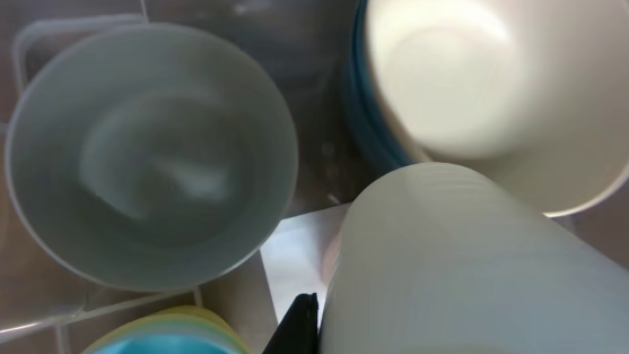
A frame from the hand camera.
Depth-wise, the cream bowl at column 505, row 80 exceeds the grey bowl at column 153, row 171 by 4.3 centimetres.
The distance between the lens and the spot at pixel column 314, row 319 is 7.9 centimetres.
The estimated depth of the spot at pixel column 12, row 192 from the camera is 14.5 centimetres.
